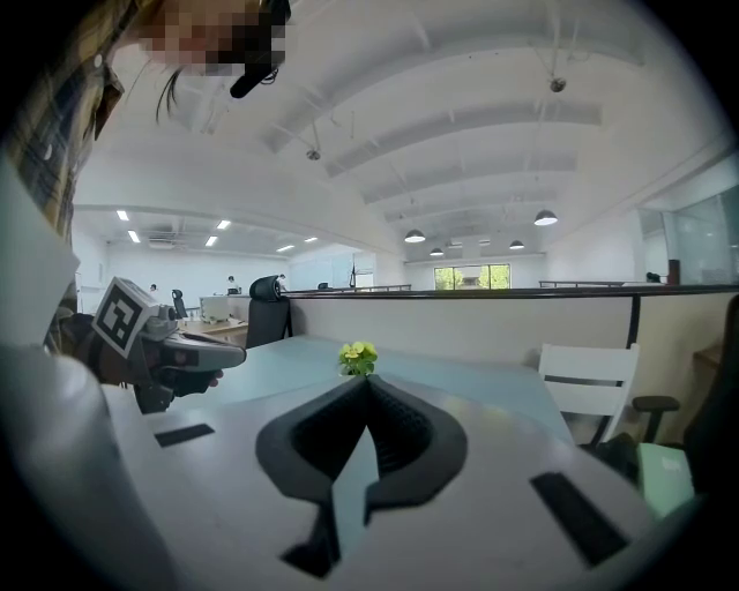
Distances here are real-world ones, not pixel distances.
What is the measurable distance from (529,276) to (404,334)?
601.3 centimetres

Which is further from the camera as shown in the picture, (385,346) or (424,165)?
(424,165)

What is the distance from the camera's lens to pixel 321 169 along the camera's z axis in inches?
132.15

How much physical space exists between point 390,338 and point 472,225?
5.78m

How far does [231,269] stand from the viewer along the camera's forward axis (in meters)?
4.51

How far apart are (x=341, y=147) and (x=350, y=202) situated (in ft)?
5.14

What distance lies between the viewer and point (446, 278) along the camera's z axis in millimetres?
5557

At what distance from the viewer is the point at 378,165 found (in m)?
3.32

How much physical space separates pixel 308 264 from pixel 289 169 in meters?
3.11

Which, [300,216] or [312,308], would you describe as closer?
[312,308]

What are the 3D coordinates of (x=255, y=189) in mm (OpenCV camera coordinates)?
(-1977, -1757, 2437)

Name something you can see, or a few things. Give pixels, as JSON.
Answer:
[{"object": "white chair", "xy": [583, 375]}]

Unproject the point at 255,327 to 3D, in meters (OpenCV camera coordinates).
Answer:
(-0.813, 0.256, 1.095)

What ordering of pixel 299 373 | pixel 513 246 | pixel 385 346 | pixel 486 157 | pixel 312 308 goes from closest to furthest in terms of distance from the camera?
pixel 299 373 < pixel 385 346 < pixel 312 308 < pixel 486 157 < pixel 513 246

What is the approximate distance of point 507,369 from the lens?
0.47 meters

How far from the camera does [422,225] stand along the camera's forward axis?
5.41 m

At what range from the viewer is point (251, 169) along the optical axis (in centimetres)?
227.9

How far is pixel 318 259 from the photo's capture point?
5.51 m
